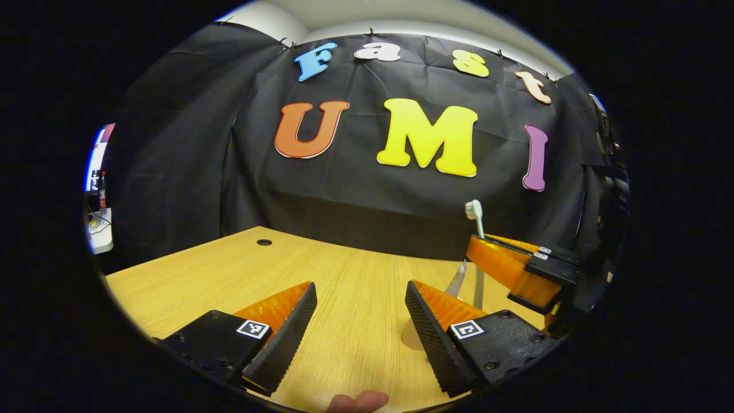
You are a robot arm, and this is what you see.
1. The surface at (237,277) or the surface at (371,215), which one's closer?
surface at (237,277)
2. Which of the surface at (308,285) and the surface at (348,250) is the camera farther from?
surface at (348,250)
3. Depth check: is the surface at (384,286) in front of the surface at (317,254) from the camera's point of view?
Yes
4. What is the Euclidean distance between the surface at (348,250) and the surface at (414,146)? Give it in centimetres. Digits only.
45.2
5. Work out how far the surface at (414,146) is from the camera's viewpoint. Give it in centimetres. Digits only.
56.7
